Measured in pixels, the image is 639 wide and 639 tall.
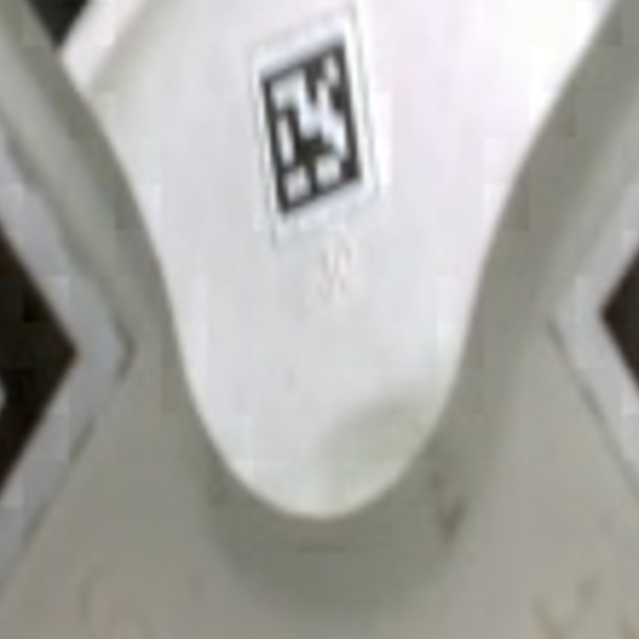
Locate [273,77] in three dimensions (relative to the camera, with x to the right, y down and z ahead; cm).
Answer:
(-1.1, -3.2, 21.2)

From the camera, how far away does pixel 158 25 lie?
20.5 cm

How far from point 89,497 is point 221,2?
0.496 ft

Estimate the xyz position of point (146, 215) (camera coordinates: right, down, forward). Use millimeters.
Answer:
(-41, -14, 211)

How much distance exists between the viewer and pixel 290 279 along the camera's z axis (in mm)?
218

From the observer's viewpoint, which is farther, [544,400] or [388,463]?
[388,463]

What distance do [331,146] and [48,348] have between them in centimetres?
15.7

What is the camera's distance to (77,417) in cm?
6.3

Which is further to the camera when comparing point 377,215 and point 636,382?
point 377,215

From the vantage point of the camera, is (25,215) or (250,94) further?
(250,94)

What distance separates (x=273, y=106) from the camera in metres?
0.213

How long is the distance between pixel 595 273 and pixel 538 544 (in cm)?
1.2

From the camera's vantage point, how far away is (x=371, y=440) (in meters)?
0.225

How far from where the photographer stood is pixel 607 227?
0.062 meters

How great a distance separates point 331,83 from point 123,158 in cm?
4.9

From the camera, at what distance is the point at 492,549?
0.068 metres

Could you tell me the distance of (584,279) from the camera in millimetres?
63

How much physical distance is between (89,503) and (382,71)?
159 mm

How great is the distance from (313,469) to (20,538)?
0.161 metres

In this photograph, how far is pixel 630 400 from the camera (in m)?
0.065

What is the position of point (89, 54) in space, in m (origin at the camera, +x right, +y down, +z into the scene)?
(-0.050, -0.032, 0.194)
